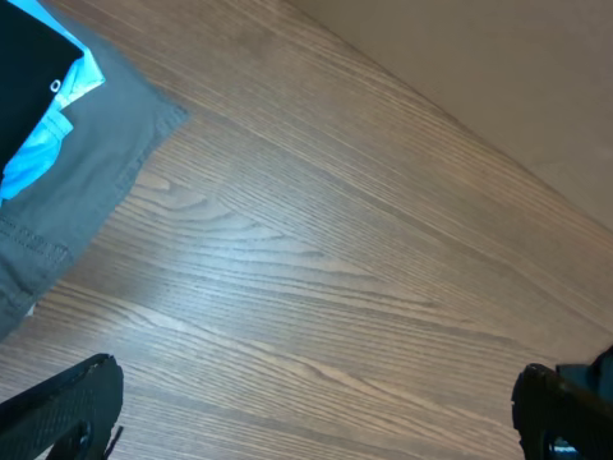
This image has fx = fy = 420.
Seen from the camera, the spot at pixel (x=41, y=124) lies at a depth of 31.2 cm.
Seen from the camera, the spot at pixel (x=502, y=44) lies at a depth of 41.6 cm.
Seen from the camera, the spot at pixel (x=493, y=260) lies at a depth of 60.4 cm.
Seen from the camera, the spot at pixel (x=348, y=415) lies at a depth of 49.1 cm.
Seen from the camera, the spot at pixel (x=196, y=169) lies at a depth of 43.3 cm.
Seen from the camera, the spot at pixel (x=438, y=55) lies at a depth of 46.9 cm.
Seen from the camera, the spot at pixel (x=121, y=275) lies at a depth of 40.0 cm.
